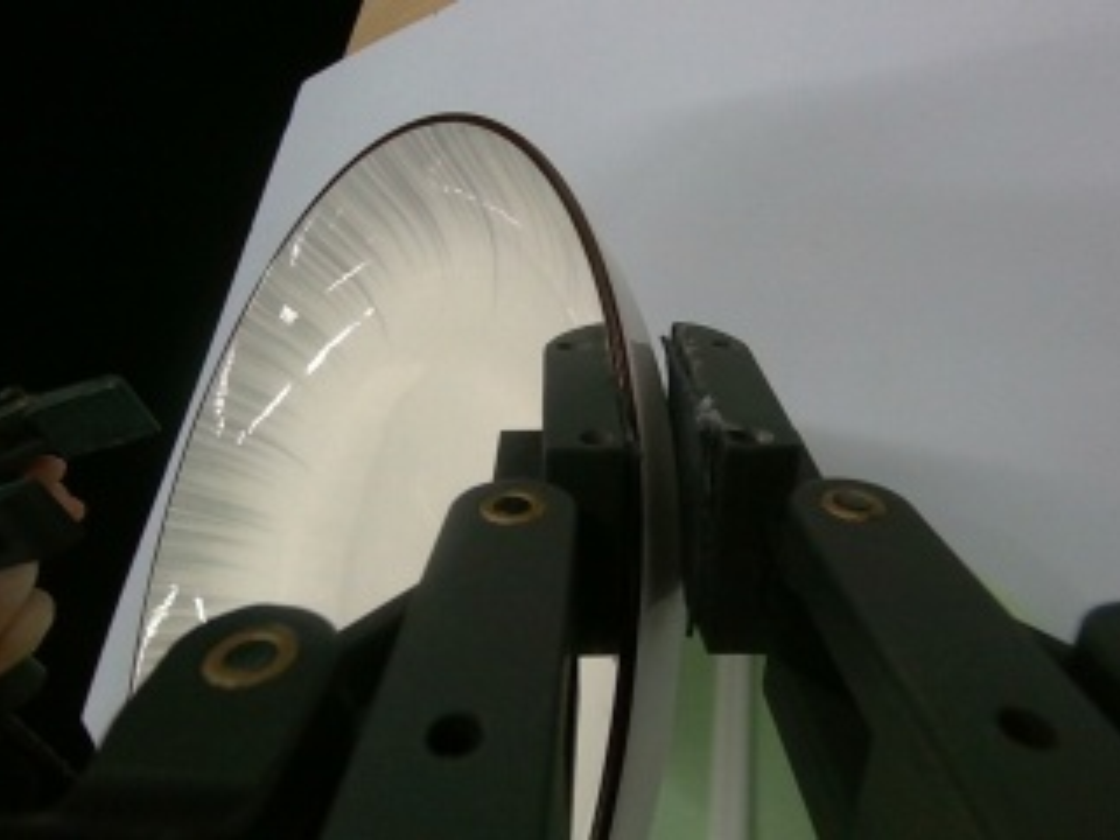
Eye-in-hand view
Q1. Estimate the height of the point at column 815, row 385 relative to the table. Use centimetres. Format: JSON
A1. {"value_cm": 0.0}

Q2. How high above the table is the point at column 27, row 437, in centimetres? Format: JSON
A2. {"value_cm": 12.3}

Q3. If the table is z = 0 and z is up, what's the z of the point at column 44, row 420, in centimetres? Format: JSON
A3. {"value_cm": 12.1}

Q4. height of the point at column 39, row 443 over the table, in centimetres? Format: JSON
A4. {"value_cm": 11.9}

